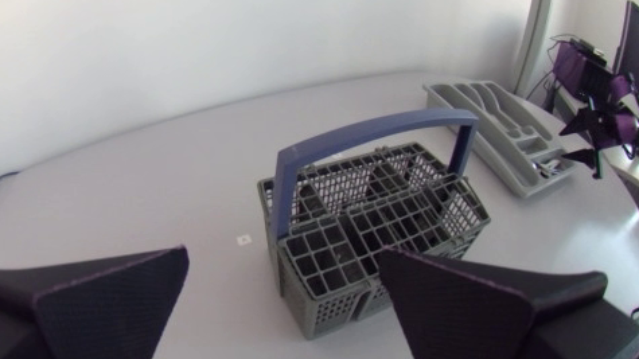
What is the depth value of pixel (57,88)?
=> 43.7 cm
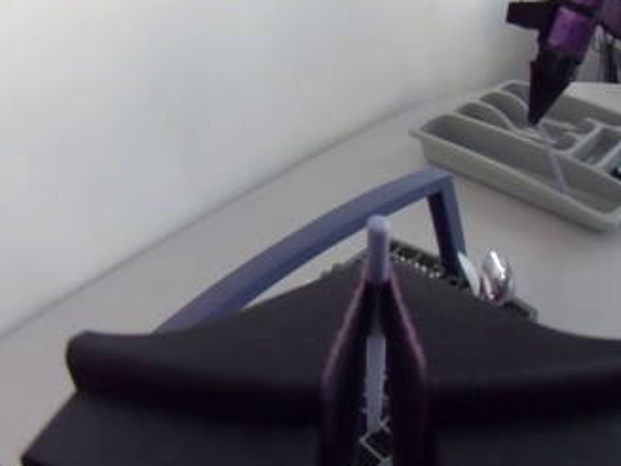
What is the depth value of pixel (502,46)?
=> 104.6 cm
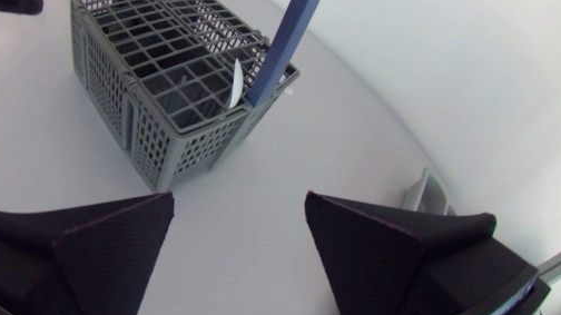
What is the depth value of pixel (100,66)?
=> 16.7 cm
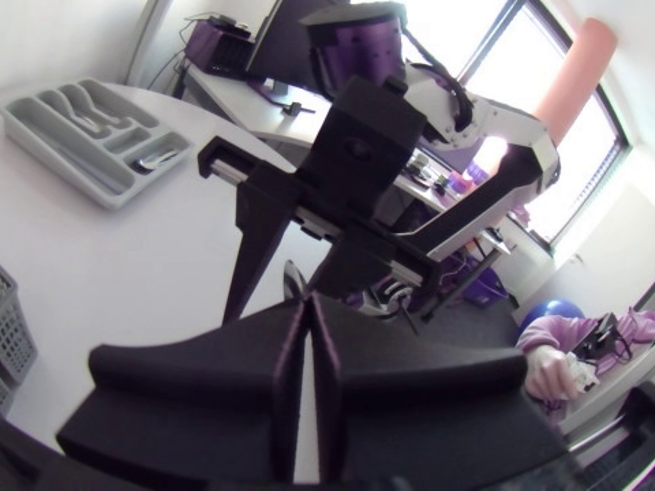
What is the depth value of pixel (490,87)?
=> 210.9 cm
